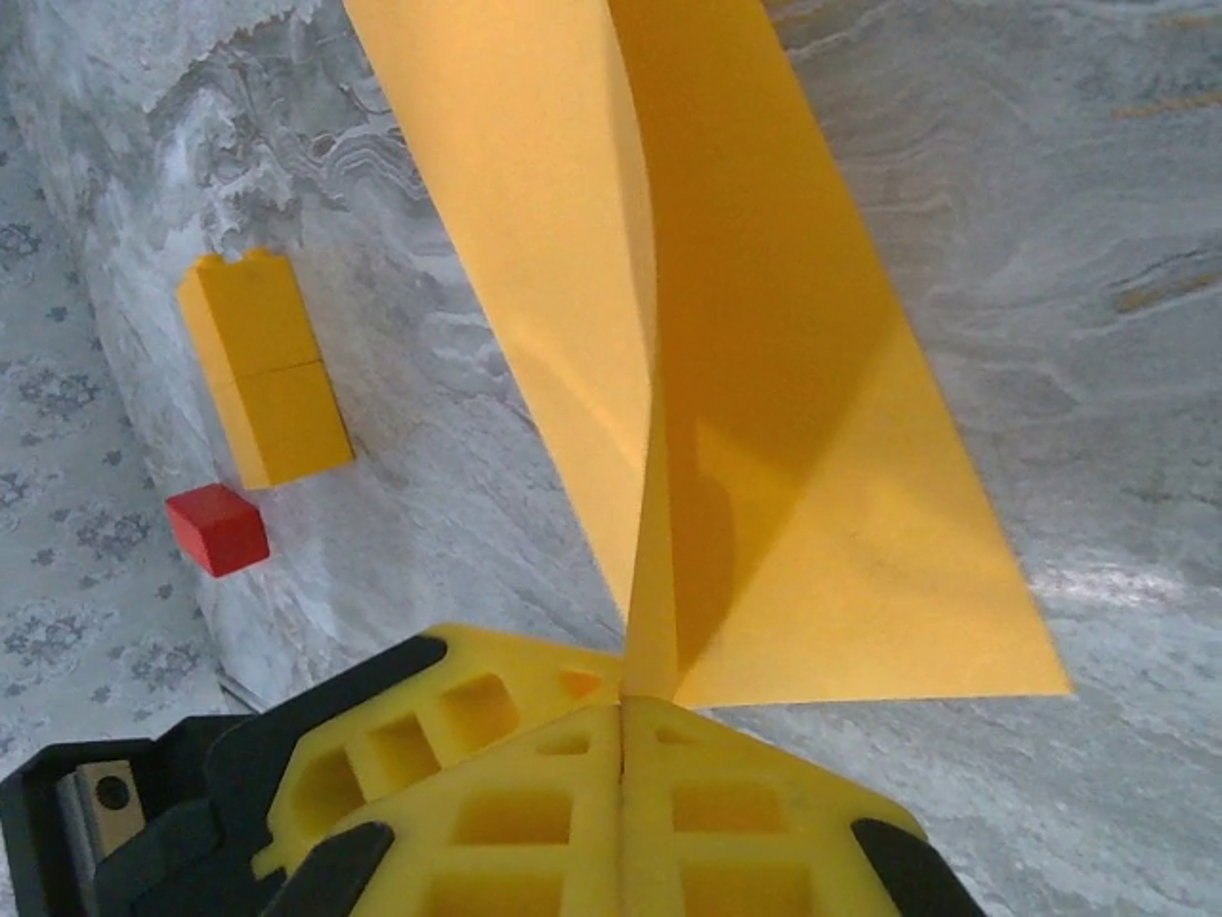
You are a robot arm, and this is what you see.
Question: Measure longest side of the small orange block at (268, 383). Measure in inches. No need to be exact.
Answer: 3

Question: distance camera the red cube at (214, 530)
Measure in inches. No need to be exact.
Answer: 15

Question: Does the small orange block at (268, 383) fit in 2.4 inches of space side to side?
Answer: yep

